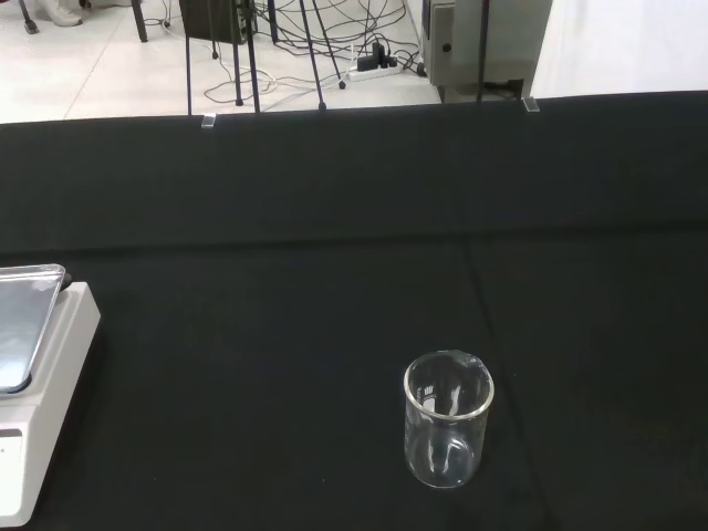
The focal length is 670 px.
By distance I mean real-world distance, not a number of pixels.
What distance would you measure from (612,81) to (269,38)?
2137mm

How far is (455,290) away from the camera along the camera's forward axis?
28.88 inches

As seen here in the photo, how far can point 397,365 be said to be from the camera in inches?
25.69

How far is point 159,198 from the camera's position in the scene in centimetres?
87.0

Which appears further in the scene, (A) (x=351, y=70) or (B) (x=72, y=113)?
(A) (x=351, y=70)

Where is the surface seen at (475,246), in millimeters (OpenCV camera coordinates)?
(138, -24, 791)

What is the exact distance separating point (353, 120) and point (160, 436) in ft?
1.940

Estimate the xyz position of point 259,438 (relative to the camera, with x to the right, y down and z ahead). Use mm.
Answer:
(-85, 150, 591)

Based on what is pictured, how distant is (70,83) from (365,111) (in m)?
2.328

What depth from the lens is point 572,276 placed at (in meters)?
0.749

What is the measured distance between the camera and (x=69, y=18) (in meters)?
3.412

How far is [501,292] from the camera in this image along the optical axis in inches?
28.72

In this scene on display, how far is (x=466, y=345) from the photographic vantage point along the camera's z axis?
0.671 metres

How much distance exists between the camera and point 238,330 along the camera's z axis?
27.22 inches

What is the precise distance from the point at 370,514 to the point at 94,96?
2701 mm

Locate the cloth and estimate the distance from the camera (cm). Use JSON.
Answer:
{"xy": [299, 354], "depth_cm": 66.4}

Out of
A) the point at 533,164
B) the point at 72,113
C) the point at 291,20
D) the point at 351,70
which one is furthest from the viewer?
the point at 291,20

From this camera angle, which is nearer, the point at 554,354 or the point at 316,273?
the point at 554,354
